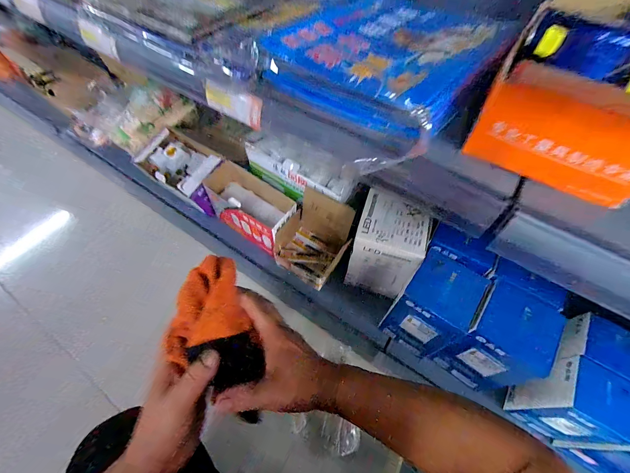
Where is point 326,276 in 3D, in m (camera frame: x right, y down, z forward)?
(0.025, 0.088, 0.627)

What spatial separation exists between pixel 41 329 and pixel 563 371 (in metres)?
0.854

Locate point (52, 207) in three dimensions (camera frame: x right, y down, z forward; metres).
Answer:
(-0.438, -0.049, 0.480)

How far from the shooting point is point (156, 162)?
743 mm

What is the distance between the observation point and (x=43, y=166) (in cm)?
42.9

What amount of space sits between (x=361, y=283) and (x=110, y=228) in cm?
57.3

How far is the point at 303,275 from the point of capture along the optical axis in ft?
2.196

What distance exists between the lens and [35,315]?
427 mm

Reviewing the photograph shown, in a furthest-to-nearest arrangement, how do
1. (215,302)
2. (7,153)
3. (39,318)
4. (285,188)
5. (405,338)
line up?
(285,188) > (405,338) > (39,318) > (7,153) > (215,302)

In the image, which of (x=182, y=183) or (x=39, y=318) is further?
(x=182, y=183)

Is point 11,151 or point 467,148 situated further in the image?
point 11,151

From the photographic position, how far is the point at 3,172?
0.346 m

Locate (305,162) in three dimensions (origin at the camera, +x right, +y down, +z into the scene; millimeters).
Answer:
(-21, -158, 609)

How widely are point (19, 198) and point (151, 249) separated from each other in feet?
1.164

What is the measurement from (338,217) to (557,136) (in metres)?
0.419

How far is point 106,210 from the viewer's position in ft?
1.997

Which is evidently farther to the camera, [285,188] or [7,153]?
[285,188]

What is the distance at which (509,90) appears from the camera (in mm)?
227

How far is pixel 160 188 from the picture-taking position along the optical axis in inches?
29.53

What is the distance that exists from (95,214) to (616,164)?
0.774 m

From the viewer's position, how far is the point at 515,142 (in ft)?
0.816

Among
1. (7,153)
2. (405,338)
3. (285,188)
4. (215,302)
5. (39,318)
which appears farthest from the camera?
(285,188)

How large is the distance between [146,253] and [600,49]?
0.839 metres
